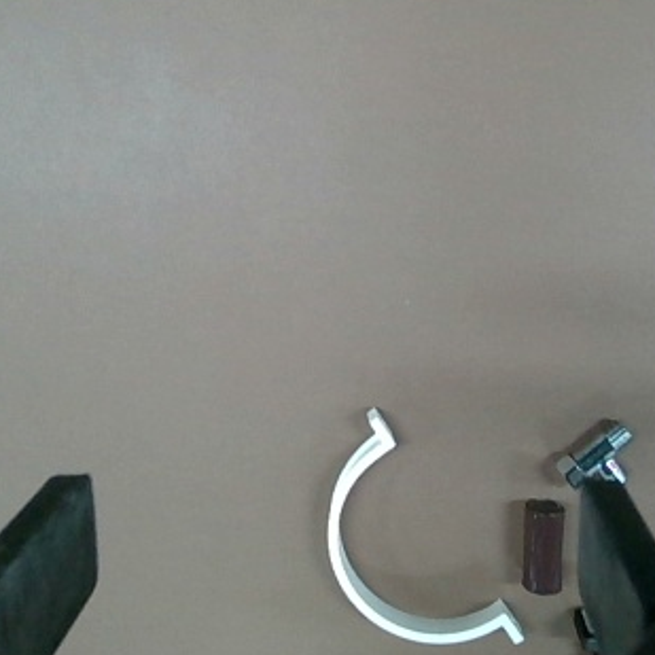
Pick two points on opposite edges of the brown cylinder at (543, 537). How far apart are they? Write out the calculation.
True span: about 6.7 cm
Endpoints: (542, 594), (545, 501)
Span in the image = sqrt((545 - 542)^2 + (594 - 501)^2) = 93 px
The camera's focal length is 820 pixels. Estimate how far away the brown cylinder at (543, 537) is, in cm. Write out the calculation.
Depth = focal length * true span / span in the image = 820 * 6.7 / 93 = 59.1 cm
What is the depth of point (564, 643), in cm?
61.9
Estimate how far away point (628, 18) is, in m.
0.61
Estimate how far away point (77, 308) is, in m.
0.61
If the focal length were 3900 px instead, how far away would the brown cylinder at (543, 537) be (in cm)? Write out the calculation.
Depth = focal length * true span / span in the image = 3900 * 6.7 / 93 = 281.0 cm
